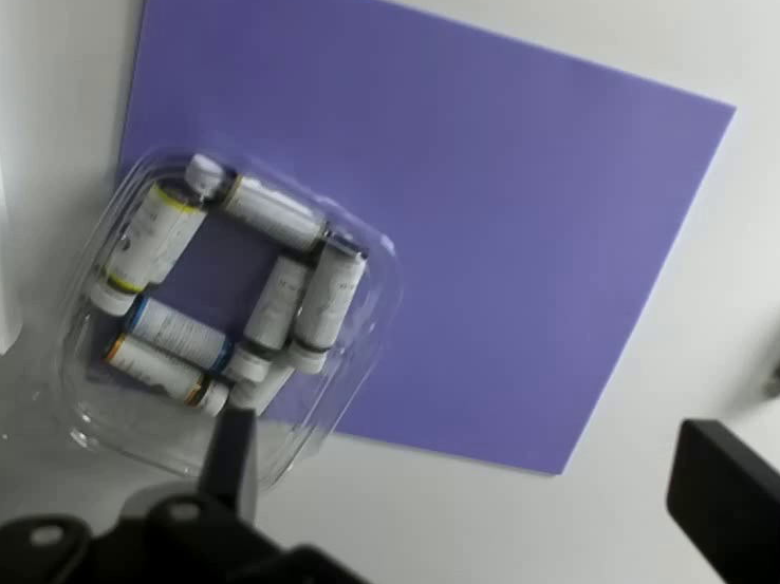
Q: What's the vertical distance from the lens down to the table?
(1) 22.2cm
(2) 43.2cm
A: 2
